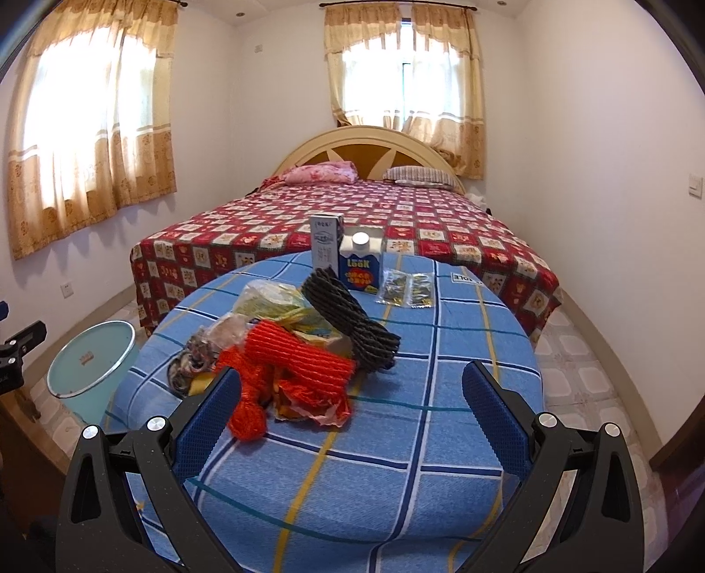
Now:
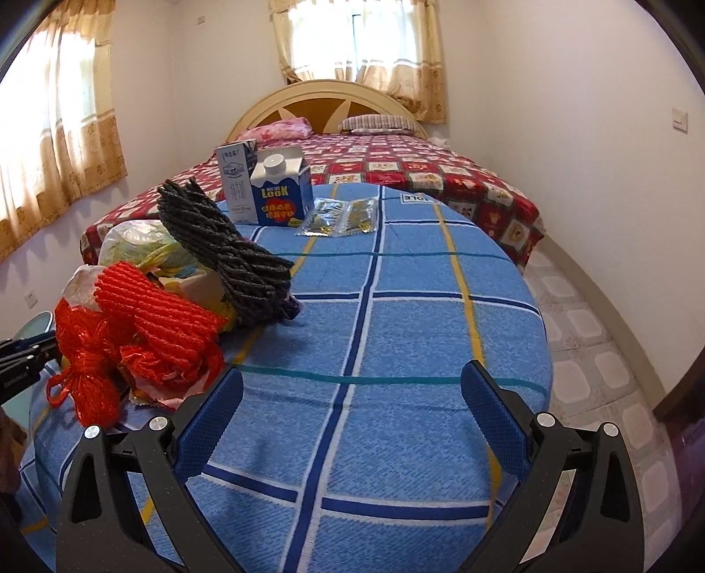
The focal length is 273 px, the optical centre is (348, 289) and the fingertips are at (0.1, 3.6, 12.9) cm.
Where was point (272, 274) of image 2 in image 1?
[389, 343]
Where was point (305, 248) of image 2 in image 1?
[384, 315]
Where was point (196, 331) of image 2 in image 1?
[341, 374]
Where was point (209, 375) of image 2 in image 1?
[341, 402]
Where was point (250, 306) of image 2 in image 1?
[376, 362]
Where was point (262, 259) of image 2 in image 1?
[383, 334]
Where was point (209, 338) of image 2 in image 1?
[349, 379]
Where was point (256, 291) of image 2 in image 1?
[381, 353]
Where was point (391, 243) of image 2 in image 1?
[445, 318]
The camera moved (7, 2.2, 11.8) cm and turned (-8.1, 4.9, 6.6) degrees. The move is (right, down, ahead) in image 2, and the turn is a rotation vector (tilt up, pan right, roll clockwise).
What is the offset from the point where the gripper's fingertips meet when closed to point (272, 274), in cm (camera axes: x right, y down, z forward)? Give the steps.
Same point in image 1: (389, 343)
Lens distortion: small
Without the rotation = (389, 343) rotated by (8.1, -4.9, -6.6) degrees = (368, 300)
Parallax in x = 368 - 272 = 96 px
Pixels from centre = 368 - 348 = 20 px
Depth = (focal length × move right - pixels from centre × move ahead) / parallax = (273 × 7 - 20 × 11.8) / 96 = (1911 - 236) / 96 = 1675 / 96 = 17.4 cm
Right of the camera ≈ -5.0 cm
Down from the camera ≈ -1.0 cm
Offset = (right, down, depth) - fingertips = (-5.0, -1.0, 17.4) - (0.1, 3.6, 12.9) = (-5.1, -4.6, 4.5) cm
Between the fingers? no
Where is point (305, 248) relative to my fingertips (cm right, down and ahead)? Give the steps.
Same point in image 1: (384, 315)
Lens distortion: small
Without the rotation = (384, 315) rotated by (8.1, -4.9, -6.6) degrees = (361, 273)
Parallax in x = 361 - 305 = 56 px
Pixels from centre = 361 - 348 = 13 px
Depth = (focal length × move right - pixels from centre × move ahead) / parallax = (273 × 7 - 13 × 11.8) / 56 = (1911 - 153.4) / 56 = 1757.6 / 56 = 31.4 cm
Right of the camera ≈ -5.1 cm
Down from the camera ≈ -4.7 cm
Offset = (right, down, depth) - fingertips = (-5.1, -4.7, 31.4) - (0.1, 3.6, 12.9) = (-5.2, -8.3, 18.5) cm
Between the fingers? no
